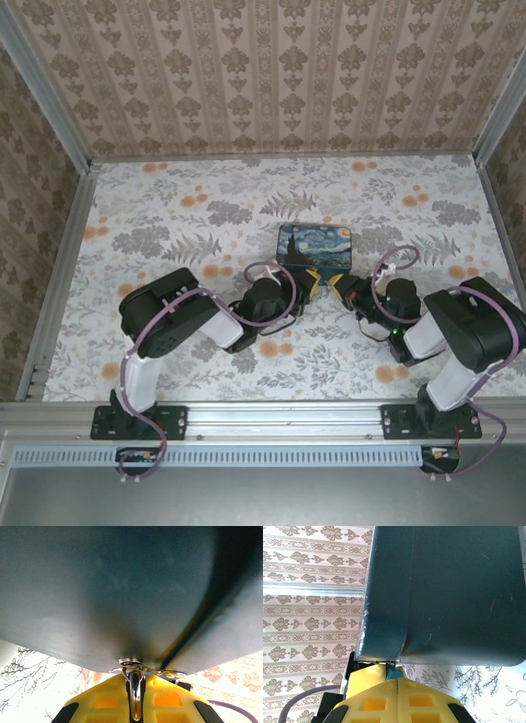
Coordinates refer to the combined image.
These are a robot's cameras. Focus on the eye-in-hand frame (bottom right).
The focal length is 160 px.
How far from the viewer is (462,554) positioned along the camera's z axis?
0.072m

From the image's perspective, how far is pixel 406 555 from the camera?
6.3cm

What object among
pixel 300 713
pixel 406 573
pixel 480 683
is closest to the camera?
pixel 406 573

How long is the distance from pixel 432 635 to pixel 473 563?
1.58 inches

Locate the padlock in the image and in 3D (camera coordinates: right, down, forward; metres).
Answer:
(394, 672), at (-0.001, 0.035, 0.117)

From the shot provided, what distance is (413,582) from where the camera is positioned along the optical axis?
0.062m

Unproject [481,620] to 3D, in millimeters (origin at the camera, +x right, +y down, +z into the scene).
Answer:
(37, -2, 69)

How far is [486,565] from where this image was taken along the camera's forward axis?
0.075 metres

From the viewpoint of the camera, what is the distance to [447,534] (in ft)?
0.237

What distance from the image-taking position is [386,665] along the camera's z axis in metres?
0.124

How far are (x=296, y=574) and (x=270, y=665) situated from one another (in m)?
0.423

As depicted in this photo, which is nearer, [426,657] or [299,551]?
[426,657]

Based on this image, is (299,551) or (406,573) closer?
(406,573)

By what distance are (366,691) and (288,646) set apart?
0.830 m

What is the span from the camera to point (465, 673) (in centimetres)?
14.0

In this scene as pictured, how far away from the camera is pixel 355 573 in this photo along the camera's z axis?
0.772m

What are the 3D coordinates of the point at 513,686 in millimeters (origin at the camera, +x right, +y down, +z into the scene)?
(73, 39, 98)

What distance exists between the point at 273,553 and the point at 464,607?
30.60 inches
